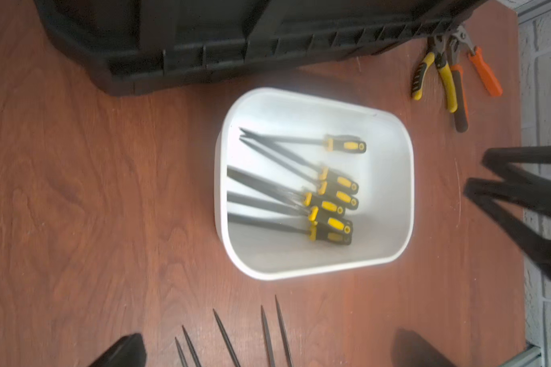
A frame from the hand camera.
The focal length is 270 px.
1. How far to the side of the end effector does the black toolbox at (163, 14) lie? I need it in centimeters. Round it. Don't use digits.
Left by five centimetres.
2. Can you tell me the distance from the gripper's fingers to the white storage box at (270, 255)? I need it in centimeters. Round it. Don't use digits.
Twenty centimetres.
